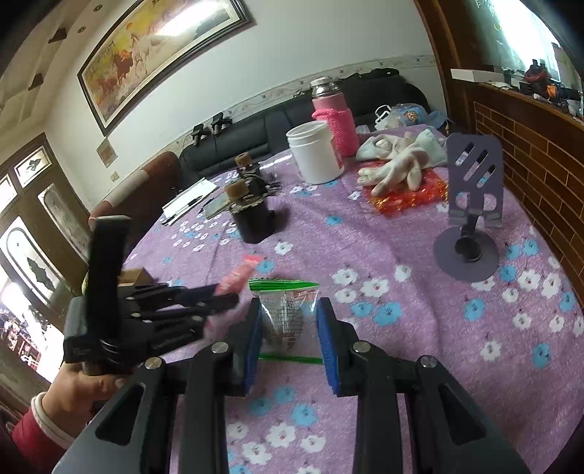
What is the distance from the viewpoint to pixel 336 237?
27.0 centimetres

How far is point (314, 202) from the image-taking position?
13.20 inches

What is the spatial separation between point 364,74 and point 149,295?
159.7 cm

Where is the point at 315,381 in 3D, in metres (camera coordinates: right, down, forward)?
(0.021, 0.115, 0.163)

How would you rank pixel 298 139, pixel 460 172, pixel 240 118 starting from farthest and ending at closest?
pixel 240 118, pixel 298 139, pixel 460 172

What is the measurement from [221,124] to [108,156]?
1620mm

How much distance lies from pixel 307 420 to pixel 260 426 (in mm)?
43

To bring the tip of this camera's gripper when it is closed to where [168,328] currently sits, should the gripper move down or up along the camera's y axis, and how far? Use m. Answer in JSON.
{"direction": "down", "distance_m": 0.025}

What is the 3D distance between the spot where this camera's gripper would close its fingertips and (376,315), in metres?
0.101

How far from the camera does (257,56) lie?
115.8cm

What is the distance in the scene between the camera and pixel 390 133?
0.468 metres

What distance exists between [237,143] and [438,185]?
4.635 ft

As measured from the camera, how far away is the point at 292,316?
114 mm

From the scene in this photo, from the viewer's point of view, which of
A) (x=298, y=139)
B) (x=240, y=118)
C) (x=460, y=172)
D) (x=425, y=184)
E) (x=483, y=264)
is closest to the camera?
(x=460, y=172)

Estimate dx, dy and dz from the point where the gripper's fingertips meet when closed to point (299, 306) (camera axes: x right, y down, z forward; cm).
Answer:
(0.4, -0.4, -1.3)

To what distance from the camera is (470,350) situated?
0.122 meters

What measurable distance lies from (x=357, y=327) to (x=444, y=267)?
0.362 feet

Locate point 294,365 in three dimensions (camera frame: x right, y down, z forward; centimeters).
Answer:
(0.3, 10.9, 18.2)

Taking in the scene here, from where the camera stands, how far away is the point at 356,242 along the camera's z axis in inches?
9.65

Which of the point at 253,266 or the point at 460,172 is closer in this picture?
the point at 460,172

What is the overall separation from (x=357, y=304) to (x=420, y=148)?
0.256m

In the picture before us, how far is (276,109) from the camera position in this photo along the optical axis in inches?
51.20

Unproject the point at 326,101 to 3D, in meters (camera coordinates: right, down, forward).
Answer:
(0.071, -0.290, 0.383)

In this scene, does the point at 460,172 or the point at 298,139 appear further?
the point at 298,139

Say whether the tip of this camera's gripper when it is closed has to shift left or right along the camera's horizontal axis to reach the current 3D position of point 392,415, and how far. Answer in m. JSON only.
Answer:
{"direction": "right", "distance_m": 0.027}

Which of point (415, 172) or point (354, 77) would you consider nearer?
point (415, 172)

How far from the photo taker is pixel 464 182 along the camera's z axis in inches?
5.79
